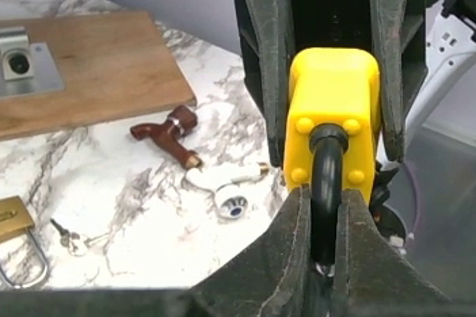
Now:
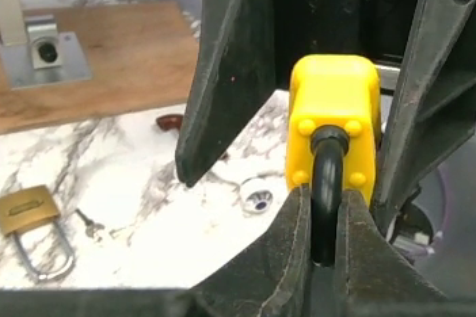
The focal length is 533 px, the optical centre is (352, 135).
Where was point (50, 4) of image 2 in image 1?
[21, 15]
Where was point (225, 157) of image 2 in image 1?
[200, 165]
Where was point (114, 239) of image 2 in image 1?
[90, 248]
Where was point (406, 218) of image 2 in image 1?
[379, 221]
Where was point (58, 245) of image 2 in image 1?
[33, 256]
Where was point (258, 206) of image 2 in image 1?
[233, 212]
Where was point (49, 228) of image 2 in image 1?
[23, 238]
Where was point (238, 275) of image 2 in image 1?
on the gripper
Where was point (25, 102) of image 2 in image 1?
out of view
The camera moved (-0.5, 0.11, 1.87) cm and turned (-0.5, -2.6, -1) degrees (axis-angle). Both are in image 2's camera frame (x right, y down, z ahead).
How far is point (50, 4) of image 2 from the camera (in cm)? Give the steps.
Same point in image 1: (21, 15)
Lens distortion: small
Without the rotation = (21, 15) rotated by (0.5, 2.6, 1) degrees = (55, 8)
Shift in x = 55 - 50 = 5 px, too small to triangulate
Estimated depth ≈ 81.9 cm
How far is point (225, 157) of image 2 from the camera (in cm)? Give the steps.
Same point in image 1: (200, 165)
Lens distortion: small
Without the rotation = (200, 165) rotated by (0.5, 2.6, 1) degrees = (225, 158)
Shift in y = 158 - 157 = 1 px, too small to triangulate
Estimated depth ≈ 73.1 cm
